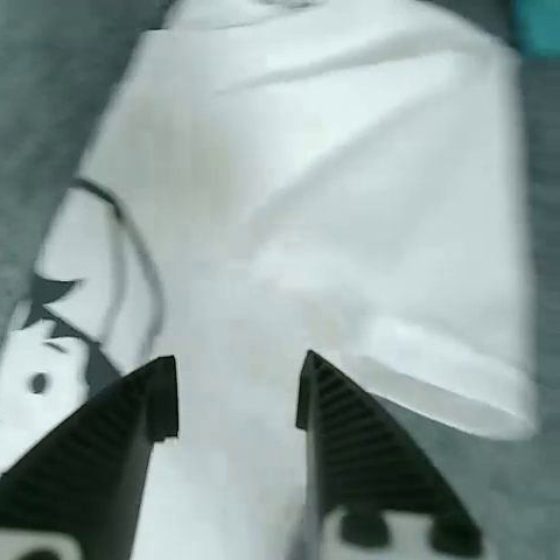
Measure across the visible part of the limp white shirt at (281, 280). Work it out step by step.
Actual size ≈ 19.7 cm
Edge pixels: (36, 280), (532, 280)
Size in pixels = 532 - 36 = 496 px
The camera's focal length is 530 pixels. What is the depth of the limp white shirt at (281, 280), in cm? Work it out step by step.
Distance = focal length × actual size / size in pixels = 530 × 19.7 / 496 = 21.1 cm
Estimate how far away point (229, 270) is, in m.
0.214
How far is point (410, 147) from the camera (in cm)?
19.8
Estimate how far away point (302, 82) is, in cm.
20.1
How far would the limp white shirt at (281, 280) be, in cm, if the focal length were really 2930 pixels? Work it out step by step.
Distance = focal length × actual size / size in pixels = 2930 × 19.7 / 496 = 116.4 cm
